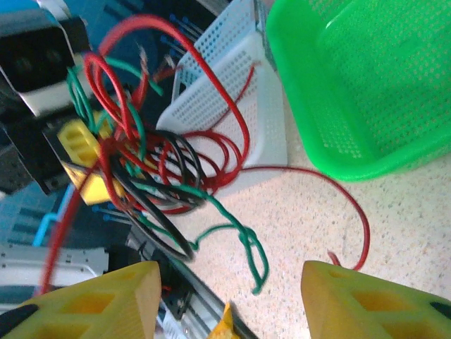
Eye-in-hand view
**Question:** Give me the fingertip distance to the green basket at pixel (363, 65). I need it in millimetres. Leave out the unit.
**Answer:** 403

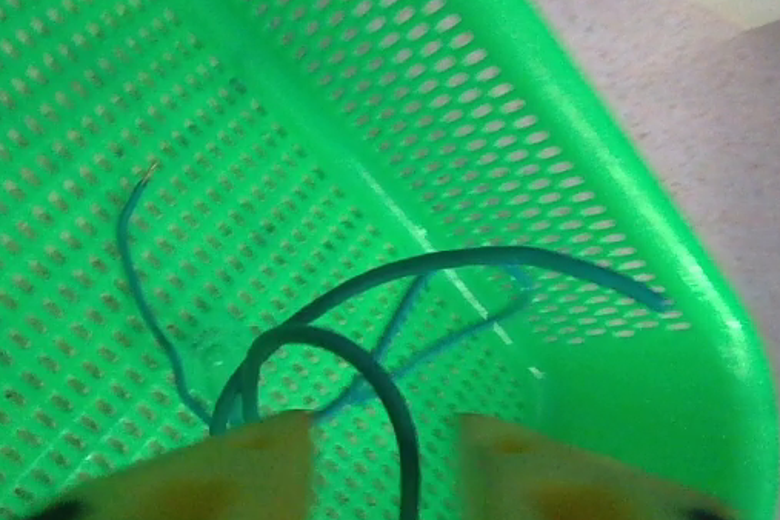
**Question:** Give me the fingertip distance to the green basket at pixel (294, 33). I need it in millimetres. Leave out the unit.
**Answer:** 175

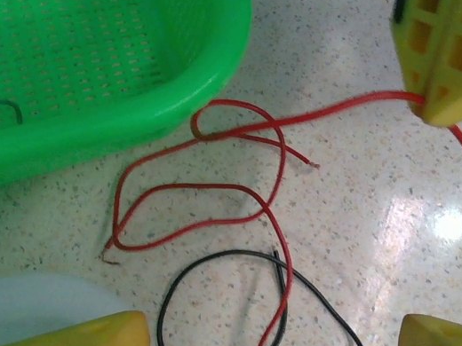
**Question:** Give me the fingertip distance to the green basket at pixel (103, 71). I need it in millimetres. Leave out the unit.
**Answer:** 226

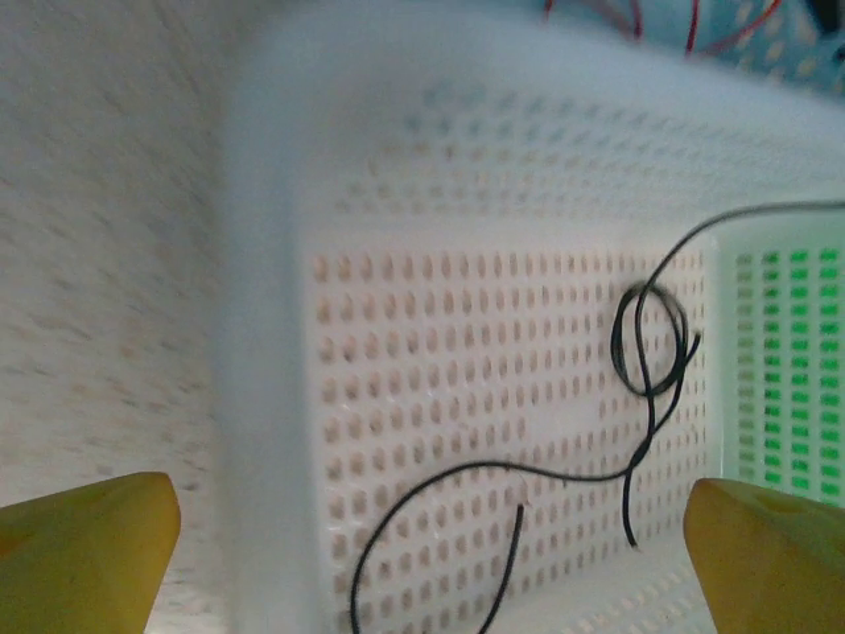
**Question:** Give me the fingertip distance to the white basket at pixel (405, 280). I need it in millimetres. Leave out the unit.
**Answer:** 130

